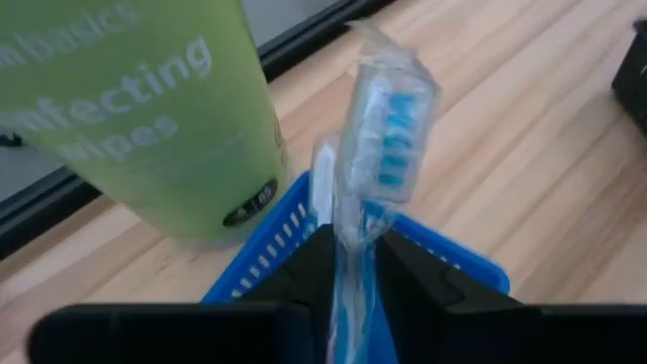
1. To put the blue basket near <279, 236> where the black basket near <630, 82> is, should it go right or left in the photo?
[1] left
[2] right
[2] right
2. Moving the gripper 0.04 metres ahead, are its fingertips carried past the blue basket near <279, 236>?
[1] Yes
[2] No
[2] No
